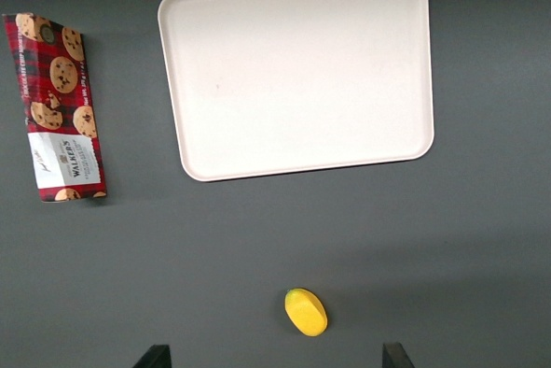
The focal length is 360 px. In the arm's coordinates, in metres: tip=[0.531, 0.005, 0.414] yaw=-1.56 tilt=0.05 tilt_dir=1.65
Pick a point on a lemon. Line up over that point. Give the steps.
Lemon: at (306, 311)
Where the gripper would land: (305, 217)
Error right in the picture ~ 0.000 m
Error up in the picture ~ -0.143 m
Picture right, in the arm's axes = (cos(yaw), sin(yaw)) = (cos(-1.56), sin(-1.56)) = (0.011, -1.000)
Picture up, in the arm's axes = (-sin(yaw), cos(yaw)) = (1.000, 0.011)
Move = error right * picture right + error up * picture up = 0.000 * (0.011, -1.000) + (-0.143) * (1.000, 0.011) = (-0.143, -0.002) m
New position = tip + move = (0.531, 0.005) + (-0.143, -0.002) = (0.388, 0.003) m
Distance to move = sqrt((-0.143)**2 + (-0.002)**2) = 0.143 m
Lined up before moving (within 0.02 m)? 0.143 >= 0.02, so no
